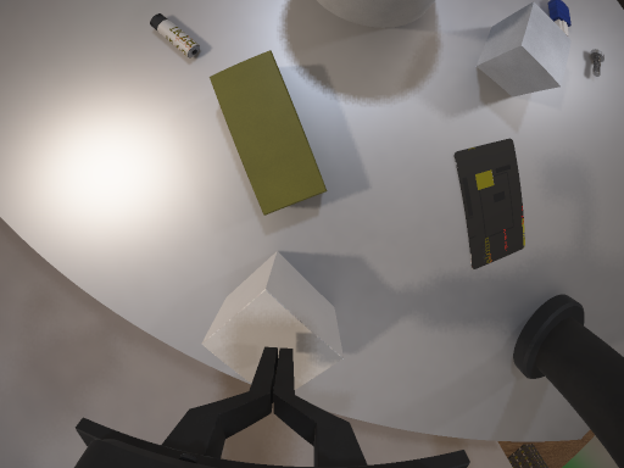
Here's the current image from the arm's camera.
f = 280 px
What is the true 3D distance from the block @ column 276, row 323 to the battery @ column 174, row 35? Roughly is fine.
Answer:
About 18 cm.
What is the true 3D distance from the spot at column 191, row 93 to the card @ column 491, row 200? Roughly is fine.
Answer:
About 21 cm.
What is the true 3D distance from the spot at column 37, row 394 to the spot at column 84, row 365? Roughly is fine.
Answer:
About 9 cm.
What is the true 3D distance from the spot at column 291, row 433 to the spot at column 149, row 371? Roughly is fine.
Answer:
About 24 cm.
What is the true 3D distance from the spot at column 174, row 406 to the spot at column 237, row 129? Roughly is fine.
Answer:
About 38 cm.
